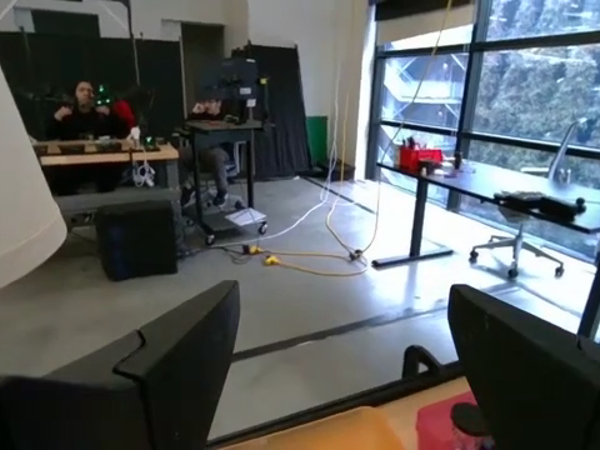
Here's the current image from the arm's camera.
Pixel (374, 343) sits 7.1 feet from the camera.
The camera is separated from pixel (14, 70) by 12.0 feet.
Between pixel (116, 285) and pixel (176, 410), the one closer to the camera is pixel (176, 410).
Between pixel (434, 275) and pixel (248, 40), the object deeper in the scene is pixel (248, 40).
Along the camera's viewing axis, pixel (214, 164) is 12.1 feet out.
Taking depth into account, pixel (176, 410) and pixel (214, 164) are 12.3 feet apart.
